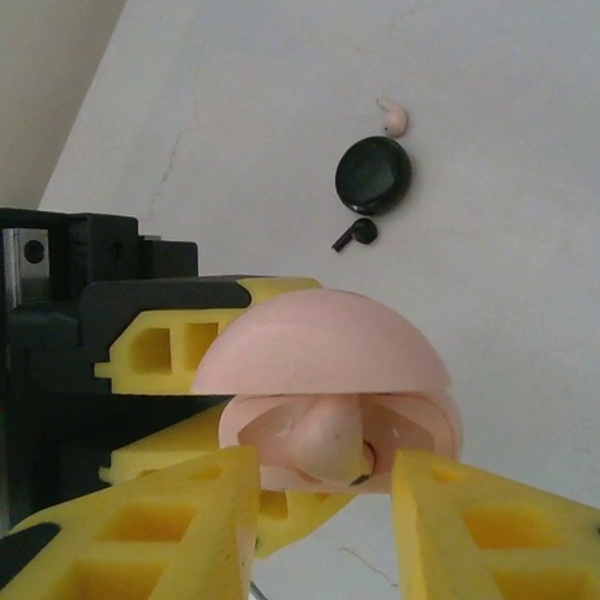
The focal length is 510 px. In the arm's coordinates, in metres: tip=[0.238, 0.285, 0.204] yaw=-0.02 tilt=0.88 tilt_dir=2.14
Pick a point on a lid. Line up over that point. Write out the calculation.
Lid: pixel (321, 346)
Where the gripper would land: (325, 470)
Offset right in the picture ≈ 0.005 m
Offset up in the picture ≈ 0.021 m
Picture right, in the arm's axes = (cos(yaw), sin(yaw)) = (cos(-0.02), sin(-0.02)) = (1.000, -0.020)
Picture up, in the arm's axes = (-sin(yaw), cos(yaw)) = (0.020, 1.000)
Move = offset right × picture right + offset up × picture up = 0.005 × (1.000, -0.020) + 0.021 × (0.020, 1.000) = (0.005, 0.021) m
Goal = tip + move = (0.238, 0.285) + (0.005, 0.021) = (0.243, 0.306) m
Distance to move = √(0.005² + 0.021²) = 0.022 m
Lined up before the move (within 0.02 m)? 0.022 ≥ 0.02, so no
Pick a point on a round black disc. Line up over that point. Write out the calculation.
Round black disc: pixel (373, 176)
Where the gripper would land: (325, 470)
Offset right in the picture ≈ -0.079 m, after correcting for the viewing angle (in raw pixels, the point is right of the landing spot)
Offset up in the picture ≈ 0.146 m
Picture right, in the arm's axes = (cos(yaw), sin(yaw)) = (cos(-0.02), sin(-0.02)) = (1.000, -0.020)
Picture up, in the arm's axes = (-sin(yaw), cos(yaw)) = (0.020, 1.000)
Move = offset right × picture right + offset up × picture up = -0.079 × (1.000, -0.020) + 0.146 × (0.020, 1.000) = (-0.076, 0.148) m
Goal = tip + move = (0.238, 0.285) + (-0.076, 0.148) = (0.162, 0.433) m
Distance to move = √((-0.076)² + 0.148²) = 0.166 m
Lined up before the move (within 0.02 m)? 0.166 ≥ 0.02, so no
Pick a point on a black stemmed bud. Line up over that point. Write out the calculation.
Black stemmed bud: pixel (356, 234)
Where the gripper would land: (325, 470)
Offset right in the picture ≈ -0.097 m, after correcting for the viewing angle (in raw pixels, the point is right of the landing spot)
Offset up in the picture ≈ 0.117 m
Picture right, in the arm's axes = (cos(yaw), sin(yaw)) = (cos(-0.02), sin(-0.02)) = (1.000, -0.020)
Picture up, in the arm's axes = (-sin(yaw), cos(yaw)) = (0.020, 1.000)
Move = offset right × picture right + offset up × picture up = -0.097 × (1.000, -0.020) + 0.117 × (0.020, 1.000) = (-0.095, 0.119) m
Goal = tip + move = (0.238, 0.285) + (-0.095, 0.119) = (0.143, 0.404) m
Distance to move = √((-0.095)² + 0.119²) = 0.152 m
Lined up before the move (within 0.02 m)? 0.152 ≥ 0.02, so no
